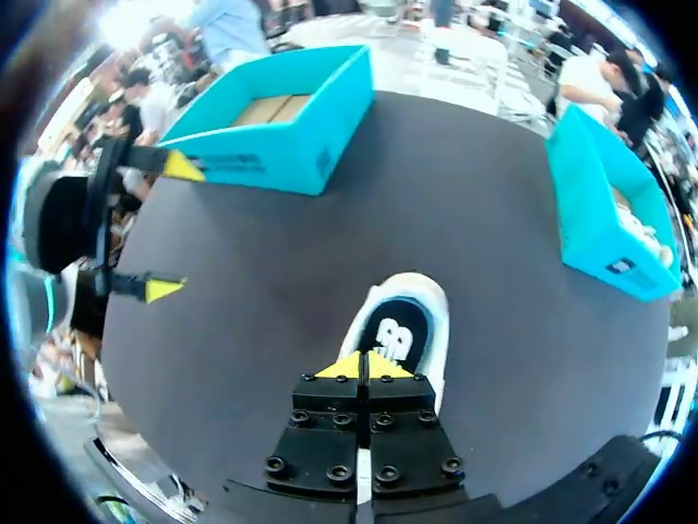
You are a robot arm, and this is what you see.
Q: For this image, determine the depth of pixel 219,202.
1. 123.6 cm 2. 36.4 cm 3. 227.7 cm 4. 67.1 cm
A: 2
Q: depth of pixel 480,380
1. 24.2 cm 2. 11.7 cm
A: 1
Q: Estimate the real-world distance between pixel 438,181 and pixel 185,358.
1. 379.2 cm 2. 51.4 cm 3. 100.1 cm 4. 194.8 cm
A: 2
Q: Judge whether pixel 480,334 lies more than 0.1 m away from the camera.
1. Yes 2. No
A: 1
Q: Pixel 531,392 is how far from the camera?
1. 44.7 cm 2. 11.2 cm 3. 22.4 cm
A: 3
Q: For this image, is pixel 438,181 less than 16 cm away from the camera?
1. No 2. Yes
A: 1
